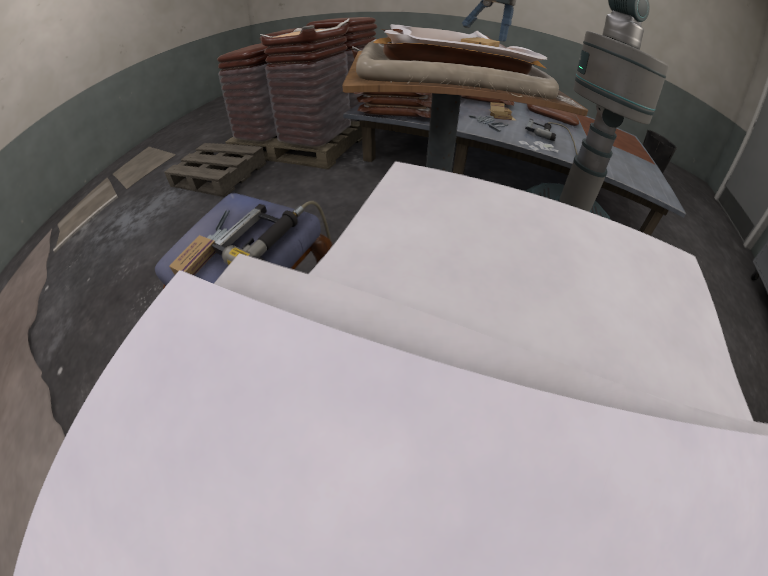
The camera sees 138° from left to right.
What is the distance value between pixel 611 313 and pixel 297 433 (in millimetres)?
350

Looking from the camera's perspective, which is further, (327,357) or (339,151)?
(339,151)

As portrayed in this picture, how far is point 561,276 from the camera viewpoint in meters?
0.34

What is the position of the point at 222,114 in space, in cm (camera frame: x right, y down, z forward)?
(-174.8, -187.8, 278.0)

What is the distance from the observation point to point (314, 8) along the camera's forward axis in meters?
2.82

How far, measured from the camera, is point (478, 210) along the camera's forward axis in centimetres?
41.8

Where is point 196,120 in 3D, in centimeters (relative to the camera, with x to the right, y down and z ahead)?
(-208.6, -186.3, 276.8)

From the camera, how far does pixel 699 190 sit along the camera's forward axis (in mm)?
2103

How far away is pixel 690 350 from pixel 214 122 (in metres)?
3.64

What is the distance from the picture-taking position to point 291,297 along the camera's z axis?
236 mm

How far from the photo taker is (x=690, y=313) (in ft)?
0.98

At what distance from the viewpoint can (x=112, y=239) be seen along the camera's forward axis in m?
1.49

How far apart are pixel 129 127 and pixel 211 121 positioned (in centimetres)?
101.5

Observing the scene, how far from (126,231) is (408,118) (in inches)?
72.30

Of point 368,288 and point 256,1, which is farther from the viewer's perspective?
point 256,1

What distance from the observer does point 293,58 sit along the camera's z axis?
1.33 m

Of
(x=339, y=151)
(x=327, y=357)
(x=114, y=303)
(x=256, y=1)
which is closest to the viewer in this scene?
(x=327, y=357)

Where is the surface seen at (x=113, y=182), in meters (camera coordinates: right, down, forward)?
(-2.430, -0.948, 2.015)

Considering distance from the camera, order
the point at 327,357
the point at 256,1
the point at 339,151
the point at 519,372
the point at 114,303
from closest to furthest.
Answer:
1. the point at 327,357
2. the point at 519,372
3. the point at 114,303
4. the point at 339,151
5. the point at 256,1

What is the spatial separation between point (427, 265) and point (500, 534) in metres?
0.28

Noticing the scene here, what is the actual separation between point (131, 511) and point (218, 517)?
0.06 m

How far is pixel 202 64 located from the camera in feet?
9.37

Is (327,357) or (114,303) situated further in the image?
(114,303)
